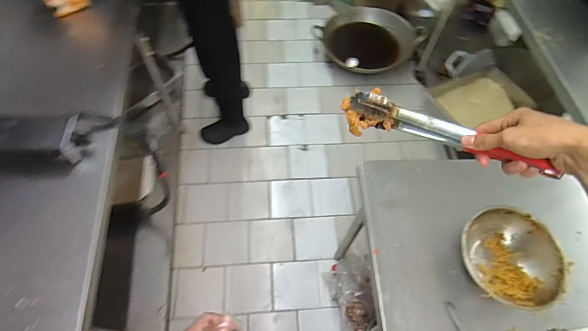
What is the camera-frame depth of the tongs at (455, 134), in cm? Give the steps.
Opposite edges: (349, 98), (560, 179)
True span across the view ≈ 33.0 cm
Span in the image = √((560 - 349)² + (179 - 98)²) = 226 px
Focal length ≈ 340 px
Distance from the camera = focal length · true span / span in the image = 340 · 33.0 / 226 = 49.6 cm
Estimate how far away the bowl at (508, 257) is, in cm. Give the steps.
Opposite edges: (463, 263), (570, 263)
True span across the view ≈ 21.7 cm
Span in the image = 570 - 463 = 107 px
Distance from the camera = focal length · true span / span in the image = 340 · 21.7 / 107 = 69.0 cm
